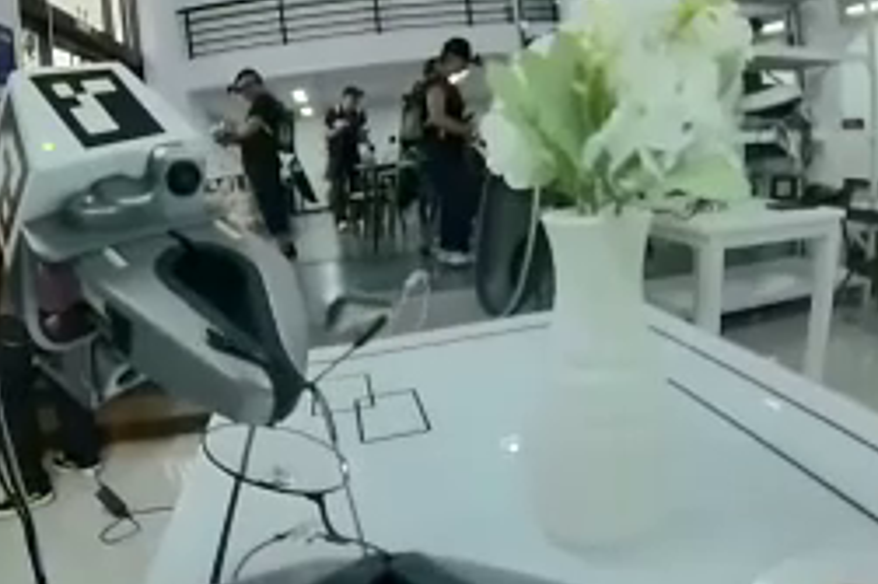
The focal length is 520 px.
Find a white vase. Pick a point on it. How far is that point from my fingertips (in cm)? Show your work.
Where the fingertips would meet: pixel (369, 541), depth ≈ 10.7 cm
White vase: pixel (596, 473), depth ≈ 28.6 cm
Forward = object depth - fingertip depth = 28.6 - 10.7 = 17.9 cm
Right of the fingertips ≈ 12.0 cm
Down from the fingertips ≈ 5.1 cm
Straight-line distance = √(forward² + right² + down²) = √(17.9² + 12.0² + 5.1²) = 22.1 cm
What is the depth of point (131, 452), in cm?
216.4
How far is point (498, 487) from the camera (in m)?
0.397
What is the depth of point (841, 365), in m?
2.055
